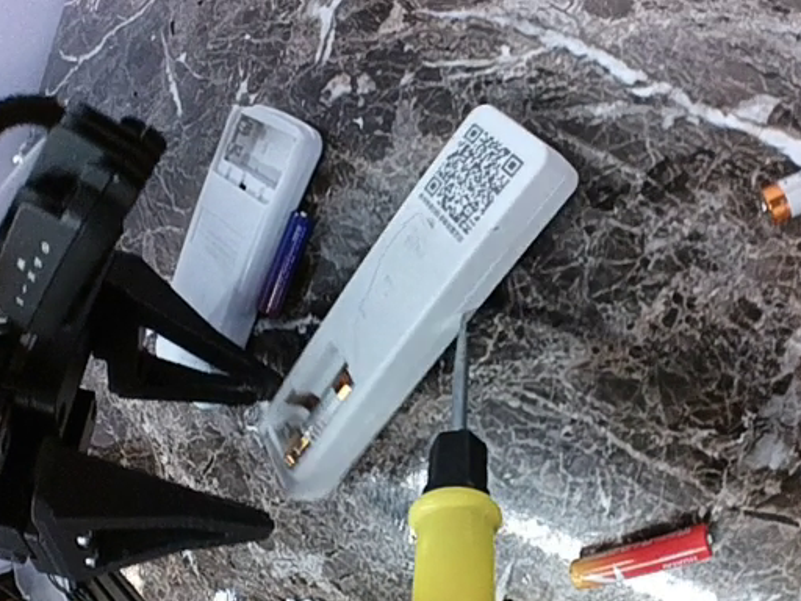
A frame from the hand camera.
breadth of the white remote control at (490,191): 0.038 metres
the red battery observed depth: 0.132 metres
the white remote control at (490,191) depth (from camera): 0.142 metres
